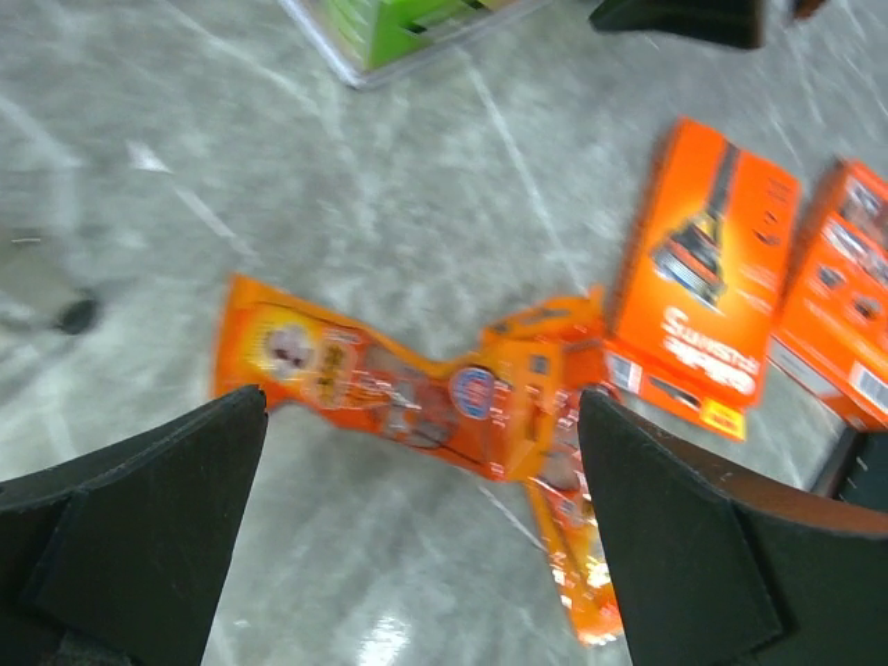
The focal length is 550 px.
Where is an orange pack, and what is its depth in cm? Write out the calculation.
Location: (704, 271)
Edges: (629, 253), (777, 299)
Apparent size = √((777 - 629)² + (299 - 253)²) = 155 px
True size ≈ 10.2 cm
Depth = focal length × true size / apparent size = 550 × 10.2 / 155 = 36.2 cm
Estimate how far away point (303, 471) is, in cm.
27.4
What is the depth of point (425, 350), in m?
0.306
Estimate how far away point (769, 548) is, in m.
0.062
